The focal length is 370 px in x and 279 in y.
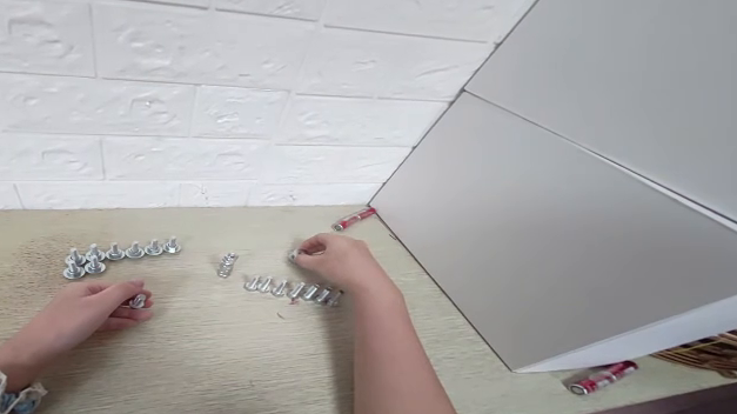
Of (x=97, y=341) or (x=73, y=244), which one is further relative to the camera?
(x=73, y=244)

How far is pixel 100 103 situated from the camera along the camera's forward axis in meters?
0.325

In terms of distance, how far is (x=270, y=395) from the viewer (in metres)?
0.298

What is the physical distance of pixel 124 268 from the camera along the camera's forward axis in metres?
0.347

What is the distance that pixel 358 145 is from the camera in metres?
0.557

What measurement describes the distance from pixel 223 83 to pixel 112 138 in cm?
14.0

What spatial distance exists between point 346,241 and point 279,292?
0.104 metres

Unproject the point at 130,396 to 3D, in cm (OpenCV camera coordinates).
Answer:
(-17.7, 20.1, 23.5)

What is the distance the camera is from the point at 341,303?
43.4 cm

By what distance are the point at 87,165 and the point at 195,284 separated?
8.90 inches

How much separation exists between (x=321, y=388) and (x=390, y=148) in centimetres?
41.7

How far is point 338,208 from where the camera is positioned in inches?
25.71

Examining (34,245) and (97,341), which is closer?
(97,341)

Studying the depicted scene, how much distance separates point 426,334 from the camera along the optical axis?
0.458 m

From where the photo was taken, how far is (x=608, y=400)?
48.9 cm

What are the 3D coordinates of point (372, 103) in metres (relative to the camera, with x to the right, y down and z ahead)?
(-0.002, -0.156, 0.506)

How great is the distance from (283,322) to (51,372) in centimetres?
23.1

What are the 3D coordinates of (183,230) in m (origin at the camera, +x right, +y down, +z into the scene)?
(-0.224, 0.034, 0.440)

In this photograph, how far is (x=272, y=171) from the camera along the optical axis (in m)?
0.514

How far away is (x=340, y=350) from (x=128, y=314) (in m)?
0.217
